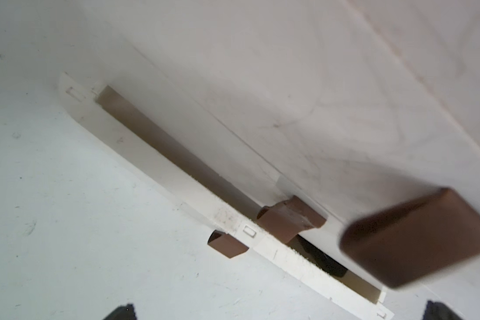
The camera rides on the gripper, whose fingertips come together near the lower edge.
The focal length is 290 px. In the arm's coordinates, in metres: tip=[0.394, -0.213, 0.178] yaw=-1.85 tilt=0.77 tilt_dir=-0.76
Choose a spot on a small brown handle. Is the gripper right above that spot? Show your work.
Small brown handle: pixel (228, 246)
Going straight down, the gripper lands at: (199, 257)
Offset right in the picture ≈ 0.015 m
Offset up in the picture ≈ 0.010 m
Picture right, in the arm's axes = (cos(yaw), sin(yaw)) = (cos(-1.85), sin(-1.85)) = (-0.276, -0.961)
Picture up, in the arm's axes = (-sin(yaw), cos(yaw)) = (0.961, -0.276)
Move = offset right * picture right + offset up * picture up = 0.015 * (-0.276, -0.961) + 0.010 * (0.961, -0.276) = (0.005, -0.017) m
New position = tip + move = (0.394, -0.213) + (0.005, -0.017) = (0.399, -0.230) m
Length of the move = sqrt(0.005^2 + (-0.017)^2) = 0.018 m
Lined up (within 0.02 m)? 0.018 < 0.02, so yes
